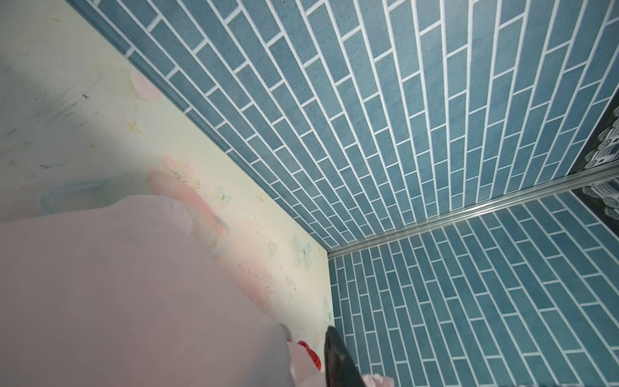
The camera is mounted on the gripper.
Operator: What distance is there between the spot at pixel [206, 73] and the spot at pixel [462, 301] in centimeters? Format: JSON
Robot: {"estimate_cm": 93.7}
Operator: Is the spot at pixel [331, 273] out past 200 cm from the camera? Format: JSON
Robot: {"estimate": false}
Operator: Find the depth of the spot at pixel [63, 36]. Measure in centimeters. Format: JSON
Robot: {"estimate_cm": 31.1}
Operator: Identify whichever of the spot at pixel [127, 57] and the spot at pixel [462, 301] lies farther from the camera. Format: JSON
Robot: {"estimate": "spot at pixel [462, 301]"}
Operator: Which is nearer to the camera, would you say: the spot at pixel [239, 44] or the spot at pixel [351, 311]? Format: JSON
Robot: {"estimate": "spot at pixel [239, 44]"}
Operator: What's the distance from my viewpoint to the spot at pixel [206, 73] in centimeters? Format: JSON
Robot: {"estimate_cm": 43.4}
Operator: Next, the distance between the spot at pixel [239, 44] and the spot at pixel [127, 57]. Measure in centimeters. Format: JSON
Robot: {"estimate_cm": 21.5}
